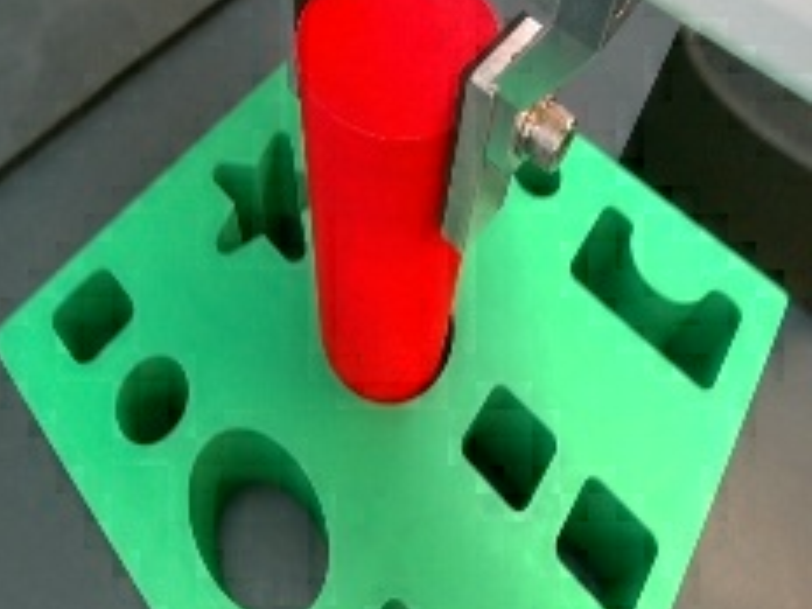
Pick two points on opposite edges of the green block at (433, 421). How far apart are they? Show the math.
Physical size ≈ 26.4 cm
Opposite edges: (4, 327), (715, 484)
Apparent size = √((715 - 4)² + (484 - 327)²) = 728 px
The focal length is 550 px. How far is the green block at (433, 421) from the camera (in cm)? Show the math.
Depth = focal length × physical size / apparent size = 550 × 26.4 / 728 = 19.9 cm
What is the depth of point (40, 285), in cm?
27.8
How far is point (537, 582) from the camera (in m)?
0.174
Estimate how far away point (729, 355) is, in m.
0.208
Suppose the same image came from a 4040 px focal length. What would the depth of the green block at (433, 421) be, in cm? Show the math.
Depth = focal length × physical size / apparent size = 4040 × 26.4 / 728 = 146.5 cm
